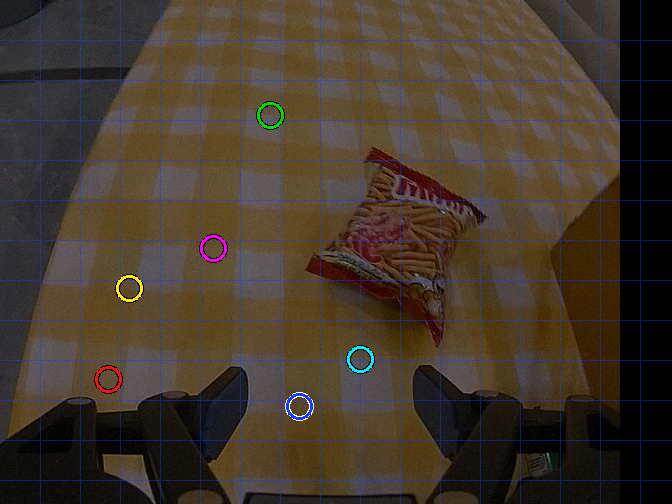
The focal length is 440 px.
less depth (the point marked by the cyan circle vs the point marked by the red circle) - The point marked by the red circle
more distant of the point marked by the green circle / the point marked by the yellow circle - The point marked by the green circle
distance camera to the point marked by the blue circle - 8.1 in
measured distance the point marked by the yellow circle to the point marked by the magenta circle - 2.1 in
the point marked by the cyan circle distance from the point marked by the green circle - 7.7 in
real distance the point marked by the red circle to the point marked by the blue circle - 3.8 in
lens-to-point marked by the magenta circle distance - 9.8 in
